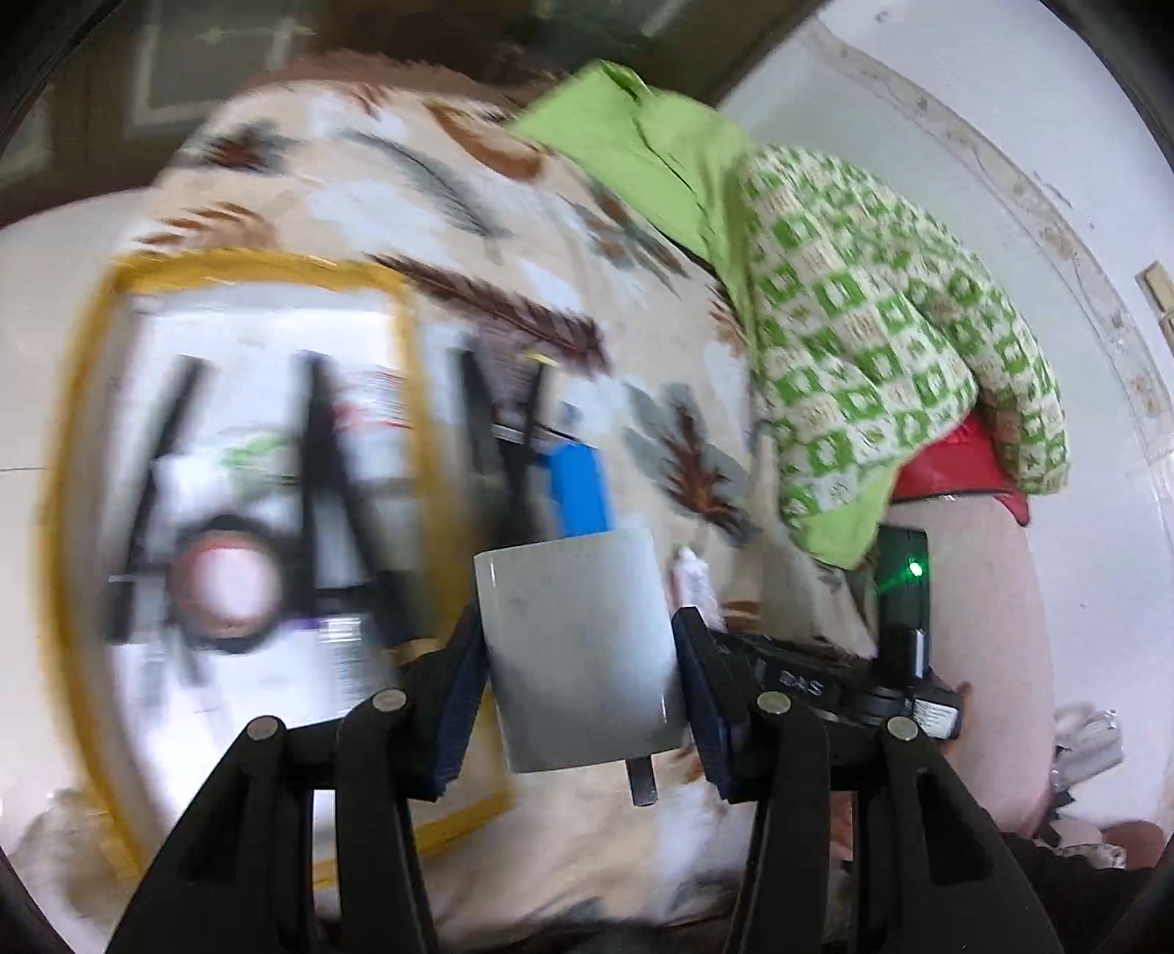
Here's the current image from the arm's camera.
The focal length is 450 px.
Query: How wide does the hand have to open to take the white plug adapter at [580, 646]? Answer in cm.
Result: Probably around 4.5 cm.
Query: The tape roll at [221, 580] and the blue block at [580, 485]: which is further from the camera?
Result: The blue block is more distant.
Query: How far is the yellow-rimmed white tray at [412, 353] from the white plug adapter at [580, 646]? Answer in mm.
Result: Close to 179 mm.
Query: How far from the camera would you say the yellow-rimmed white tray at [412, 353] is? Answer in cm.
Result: Approximately 21.5 cm.
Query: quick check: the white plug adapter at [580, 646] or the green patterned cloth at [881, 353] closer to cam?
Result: Pretty sure it's the white plug adapter.
